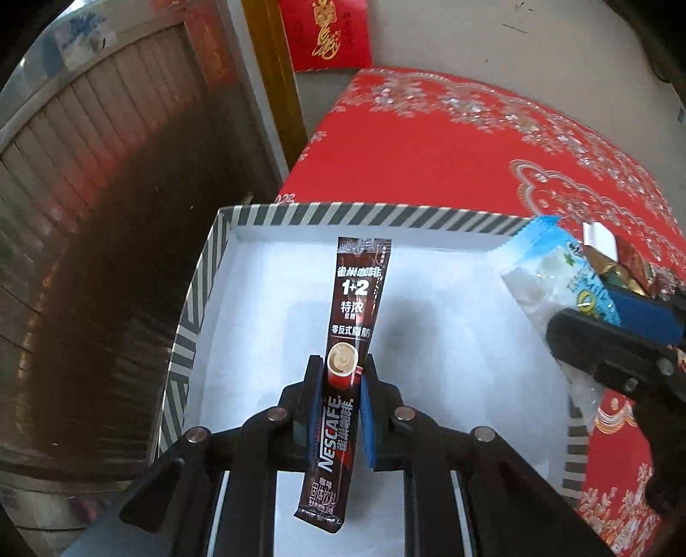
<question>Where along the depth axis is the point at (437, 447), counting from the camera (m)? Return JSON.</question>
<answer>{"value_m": 0.062}</answer>
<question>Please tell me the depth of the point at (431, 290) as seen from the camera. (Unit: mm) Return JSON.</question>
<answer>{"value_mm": 155}</answer>
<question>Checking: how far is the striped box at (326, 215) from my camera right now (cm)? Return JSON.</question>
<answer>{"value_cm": 15.2}</answer>
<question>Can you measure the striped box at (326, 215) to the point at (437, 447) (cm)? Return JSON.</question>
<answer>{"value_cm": 13.3}</answer>
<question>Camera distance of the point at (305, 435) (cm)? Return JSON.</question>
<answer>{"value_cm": 7.2}</answer>
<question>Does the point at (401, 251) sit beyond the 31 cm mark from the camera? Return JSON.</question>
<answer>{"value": false}</answer>
